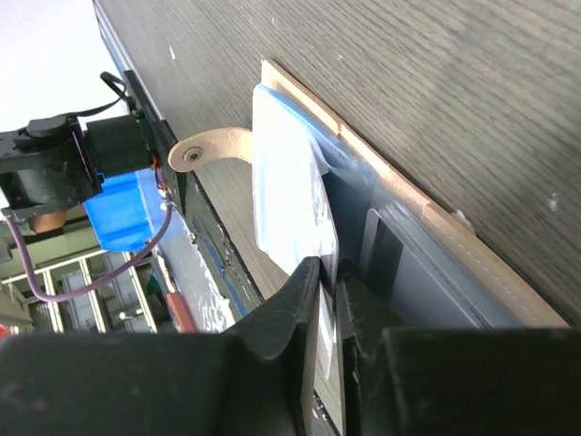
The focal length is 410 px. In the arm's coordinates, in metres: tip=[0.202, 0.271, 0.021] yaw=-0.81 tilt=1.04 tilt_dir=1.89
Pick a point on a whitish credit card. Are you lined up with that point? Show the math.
Whitish credit card: at (410, 258)
Where the gripper would land if it went straight down: (353, 255)
Error right in the image: about 0.037 m
Error up in the image: about 0.023 m
Image right, in the arm's axes = (cos(yaw), sin(yaw)) = (cos(-0.81), sin(-0.81)) = (0.689, -0.724)
Image up, in the arm's axes = (-sin(yaw), cos(yaw)) = (0.724, 0.689)
Move = error right * image right + error up * image up = 0.037 * (0.689, -0.724) + 0.023 * (0.724, 0.689) = (0.042, -0.011) m
Target = tip + move = (0.202, 0.271) + (0.042, -0.011) = (0.244, 0.260) m
Distance to move = sqrt(0.042^2 + (-0.011)^2) = 0.043 m
Lined up (within 0.02 m)? 0.043 >= 0.02, so no
